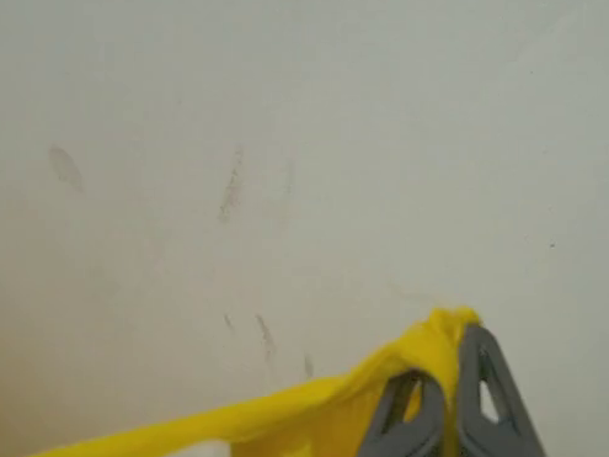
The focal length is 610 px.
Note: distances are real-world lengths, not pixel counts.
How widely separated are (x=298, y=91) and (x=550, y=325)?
0.383ft

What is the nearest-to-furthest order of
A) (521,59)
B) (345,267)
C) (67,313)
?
(521,59) < (345,267) < (67,313)

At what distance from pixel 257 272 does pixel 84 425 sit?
4.21 inches

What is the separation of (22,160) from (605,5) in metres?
0.21

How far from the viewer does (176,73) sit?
0.22 metres

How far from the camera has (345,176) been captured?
0.688 ft

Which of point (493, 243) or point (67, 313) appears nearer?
point (493, 243)

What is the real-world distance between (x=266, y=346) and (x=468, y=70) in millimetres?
125

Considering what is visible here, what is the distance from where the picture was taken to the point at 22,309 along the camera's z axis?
266 millimetres

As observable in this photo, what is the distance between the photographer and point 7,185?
253 millimetres

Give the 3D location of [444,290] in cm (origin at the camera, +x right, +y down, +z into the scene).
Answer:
(4.8, 2.2, 20.8)

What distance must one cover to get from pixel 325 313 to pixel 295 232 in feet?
0.10

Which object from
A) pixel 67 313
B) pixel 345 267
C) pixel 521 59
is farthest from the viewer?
pixel 67 313

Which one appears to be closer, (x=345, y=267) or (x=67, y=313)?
(x=345, y=267)

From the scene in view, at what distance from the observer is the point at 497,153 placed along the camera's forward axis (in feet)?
0.62

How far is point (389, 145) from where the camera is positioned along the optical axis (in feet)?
0.66

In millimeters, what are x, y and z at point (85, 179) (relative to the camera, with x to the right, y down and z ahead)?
(-76, -17, 242)

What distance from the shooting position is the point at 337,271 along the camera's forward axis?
0.22m

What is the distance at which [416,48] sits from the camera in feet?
0.63

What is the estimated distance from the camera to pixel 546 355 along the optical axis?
0.20m

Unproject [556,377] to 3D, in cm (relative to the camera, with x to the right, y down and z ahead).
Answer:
(8.9, 5.4, 20.2)

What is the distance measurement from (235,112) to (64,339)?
0.12 meters

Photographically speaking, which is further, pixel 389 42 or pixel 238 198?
pixel 238 198
